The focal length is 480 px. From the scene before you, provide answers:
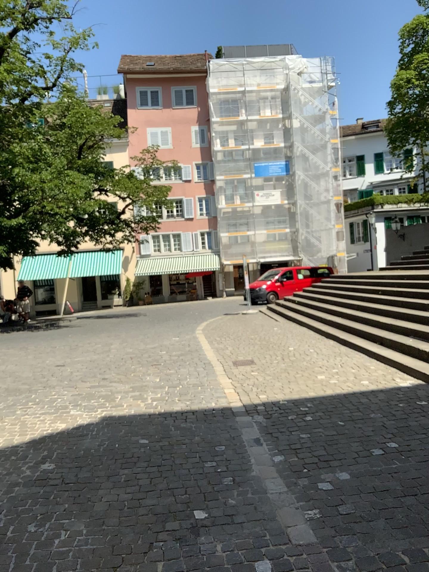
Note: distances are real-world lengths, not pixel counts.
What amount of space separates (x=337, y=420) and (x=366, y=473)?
1149mm

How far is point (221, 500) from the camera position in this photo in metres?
3.12

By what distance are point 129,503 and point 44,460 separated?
3.63 ft

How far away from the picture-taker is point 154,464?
375cm

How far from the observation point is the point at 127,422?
4809 mm

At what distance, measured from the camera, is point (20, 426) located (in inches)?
188

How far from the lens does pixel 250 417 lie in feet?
15.6

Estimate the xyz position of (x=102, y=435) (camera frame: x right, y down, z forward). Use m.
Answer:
(-1.04, 1.40, 4.45)

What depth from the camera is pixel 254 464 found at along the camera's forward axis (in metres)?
3.64

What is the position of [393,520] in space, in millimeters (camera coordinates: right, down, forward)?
(1003, 1333, 2711)

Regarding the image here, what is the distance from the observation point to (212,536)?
8.85 ft

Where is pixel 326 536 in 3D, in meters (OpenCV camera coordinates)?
(0.60, 1.37, 2.62)

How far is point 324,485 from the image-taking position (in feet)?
10.6

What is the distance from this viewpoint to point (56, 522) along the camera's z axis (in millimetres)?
2934
